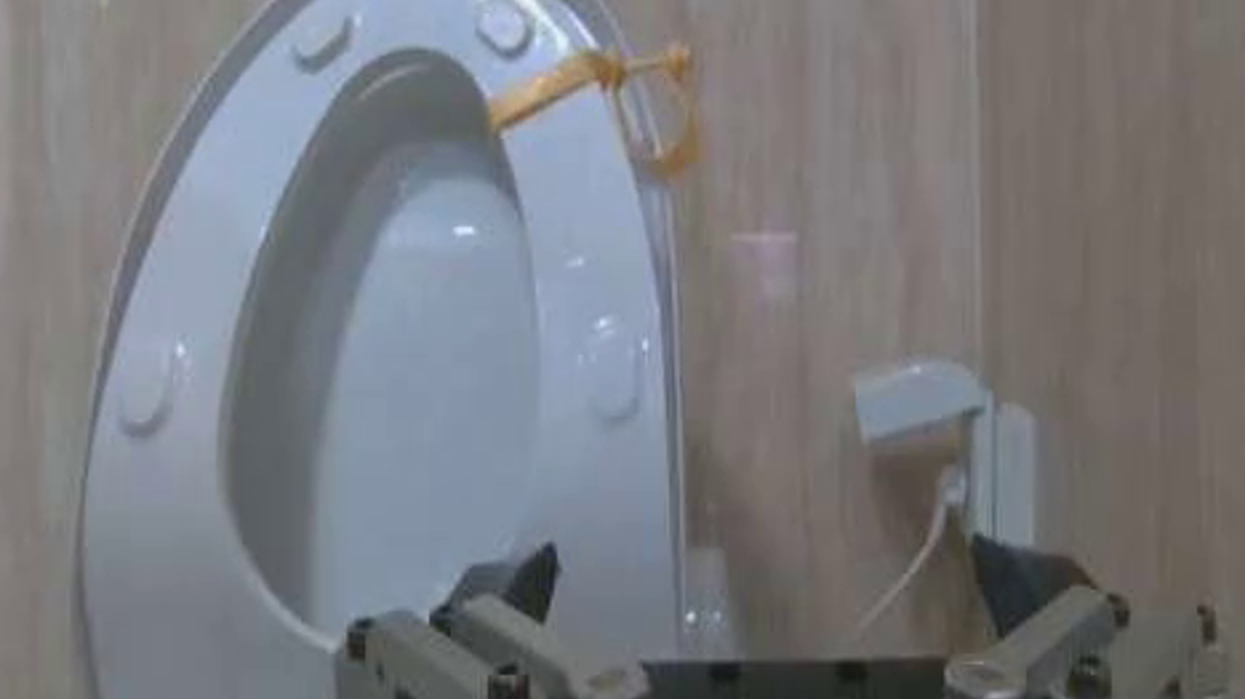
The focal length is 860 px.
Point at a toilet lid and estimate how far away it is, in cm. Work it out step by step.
Position in the image: (387, 337)
Endpoints: (103, 359), (673, 332)
Apparent span = sqrt((673 - 103)^2 + (359 - 332)^2) = 571 px
Physical span ≈ 36.5 cm
Depth = focal length * physical span / apparent span = 860 * 36.5 / 571 = 55.0 cm
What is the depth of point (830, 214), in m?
0.88
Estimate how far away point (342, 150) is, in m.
0.60
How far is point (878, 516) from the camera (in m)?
0.86
